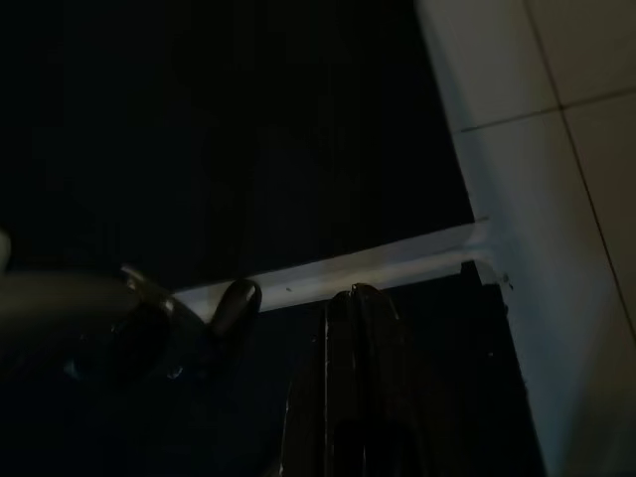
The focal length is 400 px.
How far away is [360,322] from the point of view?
0.09m

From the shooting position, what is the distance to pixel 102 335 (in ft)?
0.93

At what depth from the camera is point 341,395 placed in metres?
0.07

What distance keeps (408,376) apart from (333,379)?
0.01 m

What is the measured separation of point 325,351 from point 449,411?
2.6 centimetres

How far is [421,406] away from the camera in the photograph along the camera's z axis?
2.82 inches

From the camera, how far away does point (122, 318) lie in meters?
0.29

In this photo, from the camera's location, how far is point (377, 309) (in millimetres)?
92

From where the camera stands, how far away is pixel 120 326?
291 millimetres

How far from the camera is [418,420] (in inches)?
2.72

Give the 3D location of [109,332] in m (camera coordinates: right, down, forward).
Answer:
(-0.149, 0.071, 0.285)

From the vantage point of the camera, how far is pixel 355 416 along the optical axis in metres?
0.07

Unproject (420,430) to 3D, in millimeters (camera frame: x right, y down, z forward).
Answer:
(17, 33, 68)

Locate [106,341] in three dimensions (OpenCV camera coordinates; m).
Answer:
(-0.153, 0.078, 0.288)
